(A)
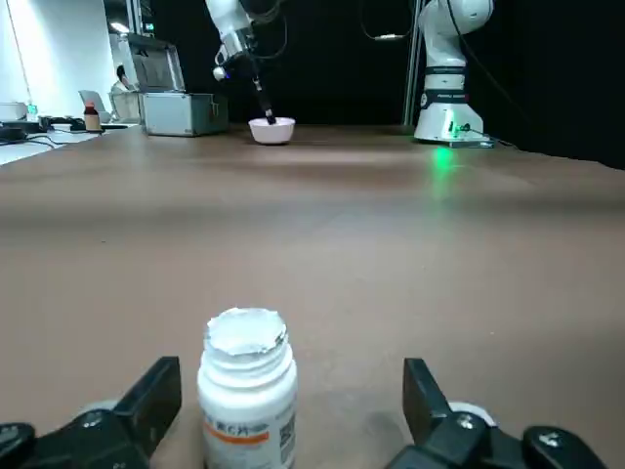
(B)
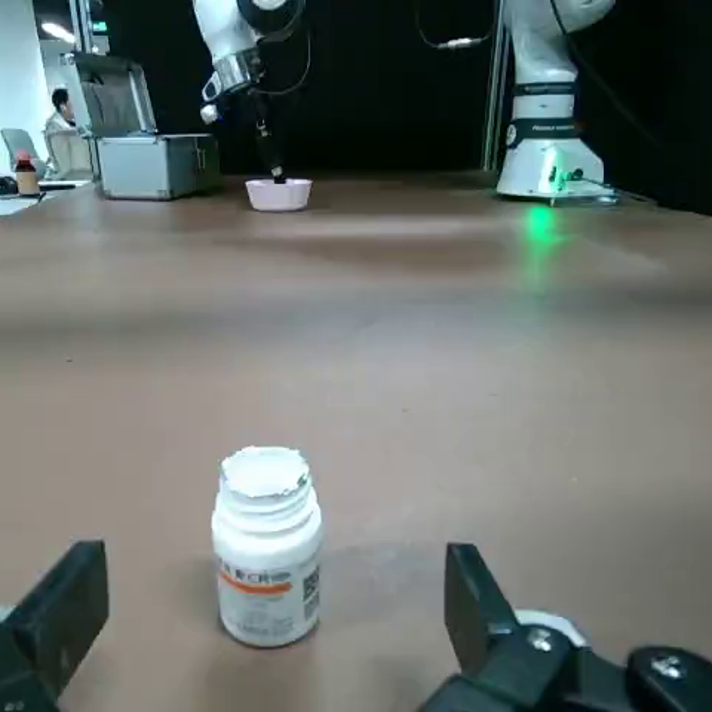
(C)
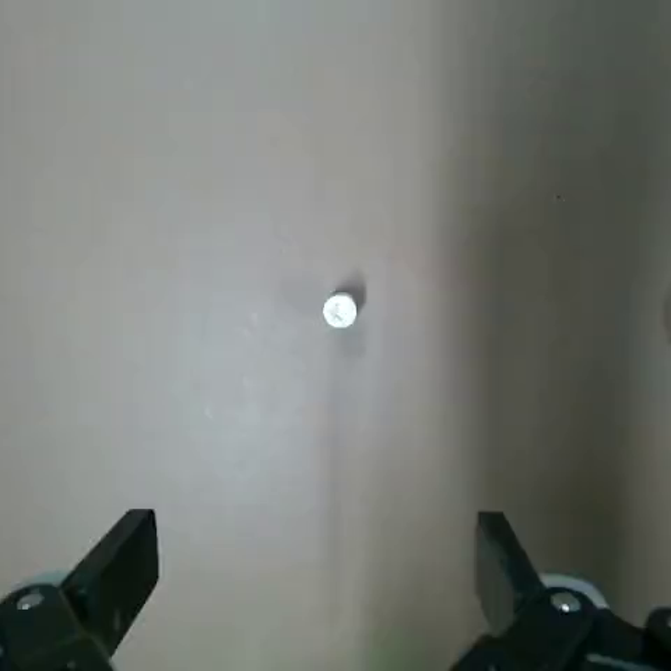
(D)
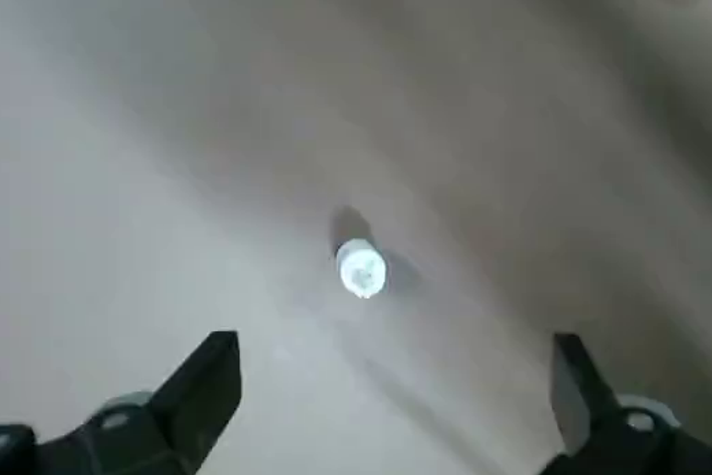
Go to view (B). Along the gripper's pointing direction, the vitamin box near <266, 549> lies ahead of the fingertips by 0.7 cm.
